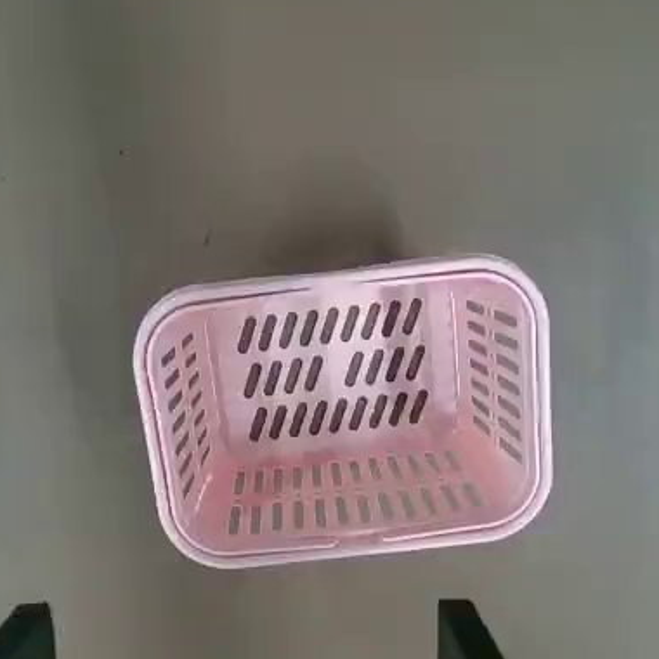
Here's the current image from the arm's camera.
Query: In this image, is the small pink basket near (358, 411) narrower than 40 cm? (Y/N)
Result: Y
